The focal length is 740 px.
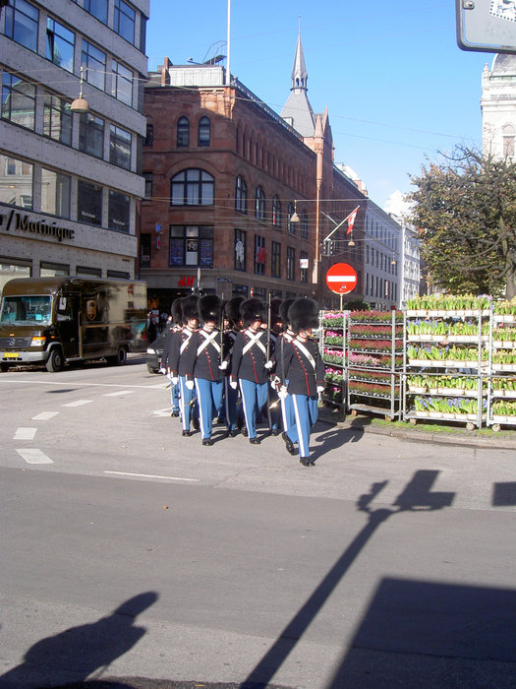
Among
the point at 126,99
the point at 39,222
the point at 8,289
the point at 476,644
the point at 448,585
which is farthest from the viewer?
the point at 126,99

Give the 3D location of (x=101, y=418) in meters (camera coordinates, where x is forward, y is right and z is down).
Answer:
(13.28, -2.81, 1.33)

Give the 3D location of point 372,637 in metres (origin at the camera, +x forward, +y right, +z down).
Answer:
(4.17, 0.65, 1.65)

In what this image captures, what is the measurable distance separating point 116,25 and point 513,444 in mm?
34544

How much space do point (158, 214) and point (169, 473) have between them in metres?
41.2

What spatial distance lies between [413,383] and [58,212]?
25800 mm

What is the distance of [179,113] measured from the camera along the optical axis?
1887 inches

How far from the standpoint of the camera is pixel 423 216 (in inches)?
1126

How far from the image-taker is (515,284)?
2438 centimetres

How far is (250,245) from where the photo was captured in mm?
51438

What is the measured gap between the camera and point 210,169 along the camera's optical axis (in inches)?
1880

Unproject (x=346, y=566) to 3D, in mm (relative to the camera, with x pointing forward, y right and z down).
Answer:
(5398, 646, 1617)

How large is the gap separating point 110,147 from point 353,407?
2911cm

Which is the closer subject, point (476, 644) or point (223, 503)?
point (476, 644)

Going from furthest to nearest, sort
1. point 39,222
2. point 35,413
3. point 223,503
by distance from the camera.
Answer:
1. point 39,222
2. point 35,413
3. point 223,503

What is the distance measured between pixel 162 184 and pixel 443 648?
46352 mm

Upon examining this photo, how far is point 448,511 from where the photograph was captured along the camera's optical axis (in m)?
7.22

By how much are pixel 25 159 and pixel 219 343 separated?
23697 mm

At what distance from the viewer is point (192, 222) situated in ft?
158

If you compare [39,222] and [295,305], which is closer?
[295,305]

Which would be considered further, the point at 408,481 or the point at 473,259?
the point at 473,259

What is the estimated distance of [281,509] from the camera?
7.12 meters

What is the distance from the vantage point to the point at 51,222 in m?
33.4
